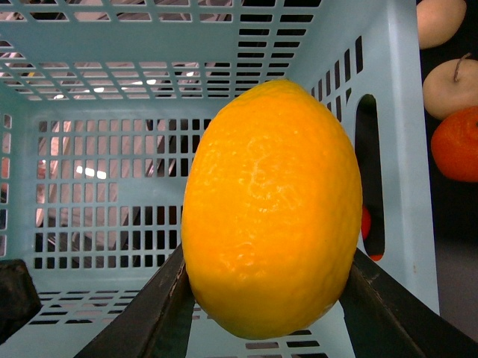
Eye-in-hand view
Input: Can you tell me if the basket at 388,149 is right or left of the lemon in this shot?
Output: right
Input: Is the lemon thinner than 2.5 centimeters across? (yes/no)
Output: no
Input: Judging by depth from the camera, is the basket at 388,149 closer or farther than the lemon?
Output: farther
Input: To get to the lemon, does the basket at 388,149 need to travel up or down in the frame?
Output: down
